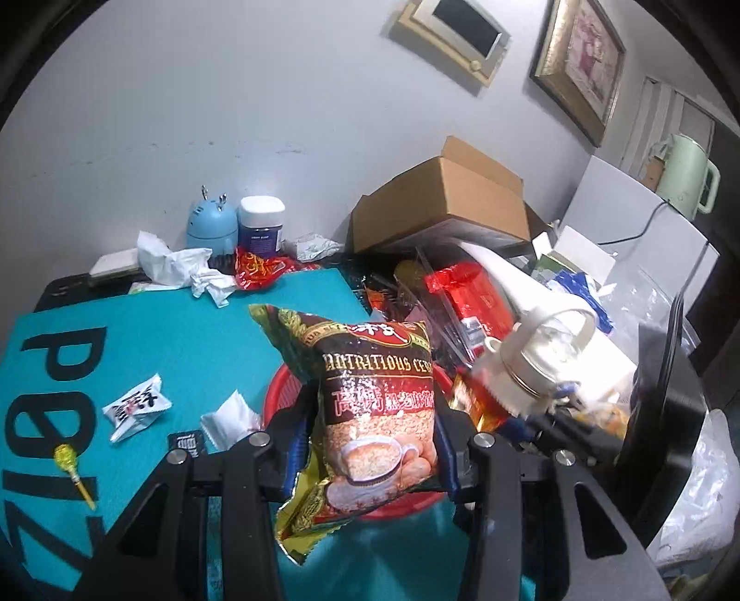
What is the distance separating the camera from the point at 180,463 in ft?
0.199

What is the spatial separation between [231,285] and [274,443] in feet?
1.027

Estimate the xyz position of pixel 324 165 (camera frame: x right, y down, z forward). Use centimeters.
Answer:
(-7.3, -24.7, 43.0)

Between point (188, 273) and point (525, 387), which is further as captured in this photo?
point (188, 273)

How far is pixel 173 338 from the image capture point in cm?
28.1

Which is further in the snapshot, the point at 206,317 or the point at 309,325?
the point at 206,317

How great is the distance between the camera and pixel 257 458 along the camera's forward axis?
2.72 inches

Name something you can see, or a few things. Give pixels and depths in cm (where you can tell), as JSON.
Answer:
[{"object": "clear box", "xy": [467, 296]}, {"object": "cardboard box", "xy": [444, 203], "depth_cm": 32.9}, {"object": "teal mat", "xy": [185, 333], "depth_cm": 29.2}, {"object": "yellow lollipop", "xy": [69, 462]}, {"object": "white wrapped snack", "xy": [136, 407], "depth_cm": 18.0}, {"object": "blue gadget", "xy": [210, 222], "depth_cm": 34.0}]

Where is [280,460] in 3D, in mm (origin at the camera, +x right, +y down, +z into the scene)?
(-25, 43, 72)

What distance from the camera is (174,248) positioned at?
0.390 m

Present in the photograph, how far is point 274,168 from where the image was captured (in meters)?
0.394

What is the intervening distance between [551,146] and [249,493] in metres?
0.945

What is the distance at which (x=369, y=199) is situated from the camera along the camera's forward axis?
1.506 feet

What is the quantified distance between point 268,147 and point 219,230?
0.492 ft

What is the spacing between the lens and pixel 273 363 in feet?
0.999

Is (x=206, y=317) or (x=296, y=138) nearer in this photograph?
(x=206, y=317)

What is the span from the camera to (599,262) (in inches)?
15.89

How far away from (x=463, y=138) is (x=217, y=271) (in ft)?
1.740
